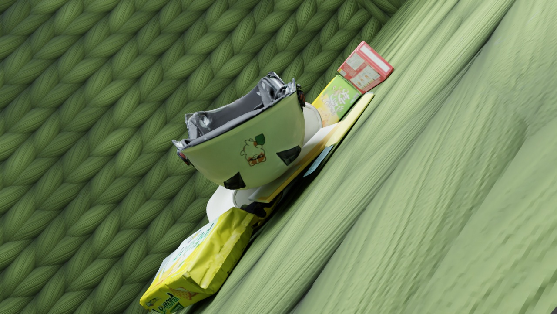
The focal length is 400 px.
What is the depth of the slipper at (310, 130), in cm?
85.0
